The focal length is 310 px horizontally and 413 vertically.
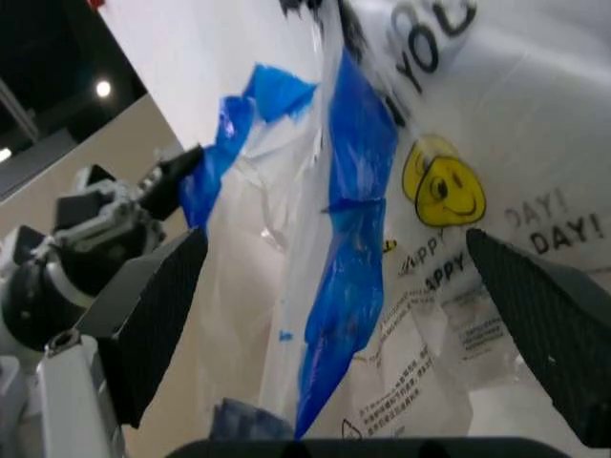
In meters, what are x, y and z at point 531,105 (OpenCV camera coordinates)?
(0.141, -0.058, 0.189)

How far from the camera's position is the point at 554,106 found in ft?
0.588

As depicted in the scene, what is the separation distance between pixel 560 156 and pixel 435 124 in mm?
96

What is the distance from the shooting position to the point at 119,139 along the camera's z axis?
7.489 ft

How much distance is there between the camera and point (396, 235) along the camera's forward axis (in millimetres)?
362

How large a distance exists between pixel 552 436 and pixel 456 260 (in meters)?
0.205

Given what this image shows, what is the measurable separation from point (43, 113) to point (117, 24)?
4.348 m

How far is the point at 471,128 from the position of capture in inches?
9.16

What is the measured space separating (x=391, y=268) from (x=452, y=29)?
0.221 m

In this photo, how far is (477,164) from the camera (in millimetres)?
245

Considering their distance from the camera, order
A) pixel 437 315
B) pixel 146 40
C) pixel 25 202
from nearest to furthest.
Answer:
pixel 437 315 → pixel 146 40 → pixel 25 202

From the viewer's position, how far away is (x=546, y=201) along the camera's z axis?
209mm

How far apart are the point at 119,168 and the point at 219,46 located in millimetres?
2032

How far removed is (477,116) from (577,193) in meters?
0.070

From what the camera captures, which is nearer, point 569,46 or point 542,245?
point 569,46

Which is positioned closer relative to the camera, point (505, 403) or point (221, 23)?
point (505, 403)

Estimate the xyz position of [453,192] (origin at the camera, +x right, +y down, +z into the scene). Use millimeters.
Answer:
(144, -28, 295)

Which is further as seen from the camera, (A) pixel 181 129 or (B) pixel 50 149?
(B) pixel 50 149

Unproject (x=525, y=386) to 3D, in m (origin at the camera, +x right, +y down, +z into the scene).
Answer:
(0.266, 0.139, 0.366)

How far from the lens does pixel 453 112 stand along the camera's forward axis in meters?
0.240

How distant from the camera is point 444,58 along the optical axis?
221 millimetres

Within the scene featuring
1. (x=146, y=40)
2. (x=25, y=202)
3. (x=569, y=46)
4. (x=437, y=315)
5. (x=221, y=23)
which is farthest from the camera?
(x=25, y=202)

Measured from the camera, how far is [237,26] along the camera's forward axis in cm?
49.3
